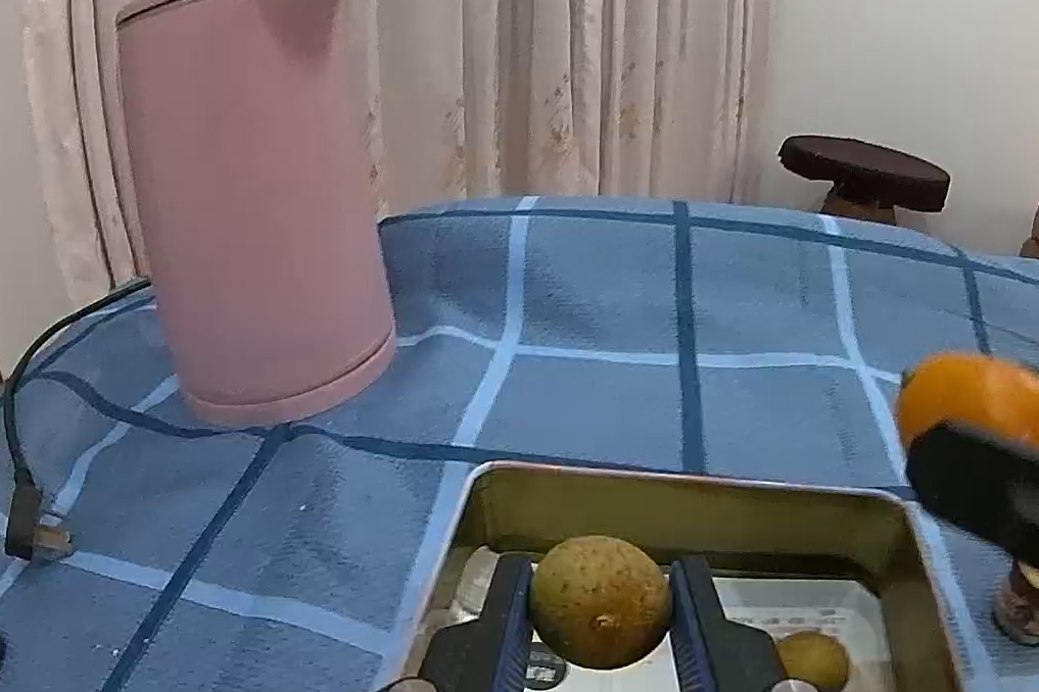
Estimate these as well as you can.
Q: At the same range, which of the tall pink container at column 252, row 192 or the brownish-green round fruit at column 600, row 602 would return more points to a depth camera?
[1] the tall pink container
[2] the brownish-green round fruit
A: 1
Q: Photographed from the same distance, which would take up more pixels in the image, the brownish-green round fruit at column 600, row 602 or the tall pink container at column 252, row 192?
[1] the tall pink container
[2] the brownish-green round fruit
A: 1
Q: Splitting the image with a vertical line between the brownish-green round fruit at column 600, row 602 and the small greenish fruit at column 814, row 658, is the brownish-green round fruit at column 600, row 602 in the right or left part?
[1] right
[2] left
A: 2
